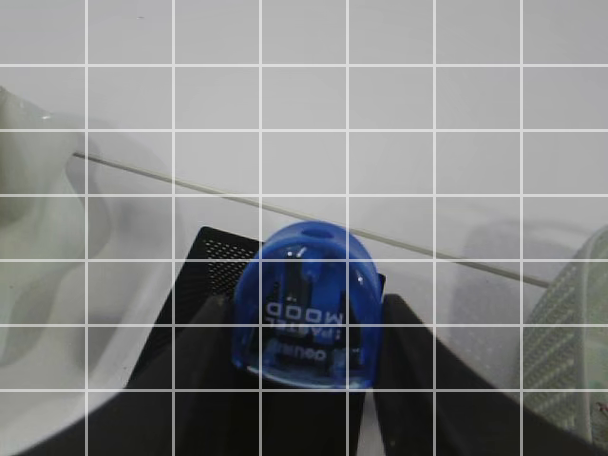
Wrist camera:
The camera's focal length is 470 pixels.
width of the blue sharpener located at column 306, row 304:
3.5 cm.
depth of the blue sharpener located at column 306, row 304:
10.8 cm.
